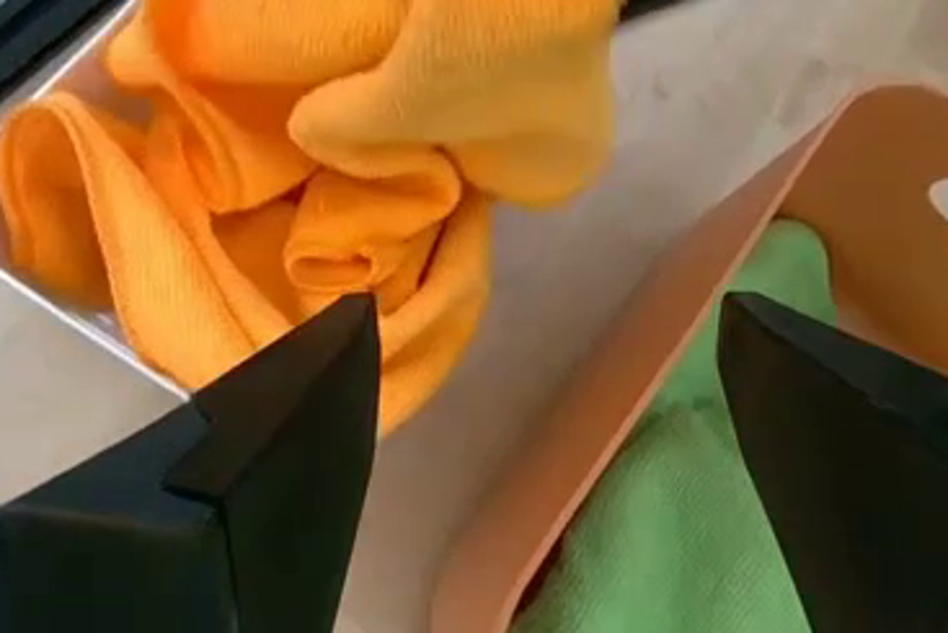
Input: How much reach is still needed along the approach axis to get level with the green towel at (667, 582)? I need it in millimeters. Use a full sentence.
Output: Moving straight along its axis, the tool tip reaches the level of the green towel at (667, 582) after 114 millimeters.
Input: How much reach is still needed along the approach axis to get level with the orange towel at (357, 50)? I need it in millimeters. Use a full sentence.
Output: Moving straight along its axis, the tool tip reaches the level of the orange towel at (357, 50) after 79 millimeters.
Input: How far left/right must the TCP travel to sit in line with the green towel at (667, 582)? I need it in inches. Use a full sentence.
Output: The lateral move that lines the hand up with the green towel at (667, 582) is 2 inches right.
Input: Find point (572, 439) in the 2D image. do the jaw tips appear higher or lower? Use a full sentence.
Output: The jaw tips are higher in the 2D image.
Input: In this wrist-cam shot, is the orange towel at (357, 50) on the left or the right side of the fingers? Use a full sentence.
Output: The orange towel at (357, 50) is positioned to the gripper's left.
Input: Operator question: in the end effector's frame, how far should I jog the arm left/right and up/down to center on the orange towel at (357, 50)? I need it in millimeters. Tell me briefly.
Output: Move 34 millimeters left and 25 millimeters up.
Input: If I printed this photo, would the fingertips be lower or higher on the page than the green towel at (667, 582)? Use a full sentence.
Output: In the photo, the fingertips appear higher than the green towel at (667, 582).
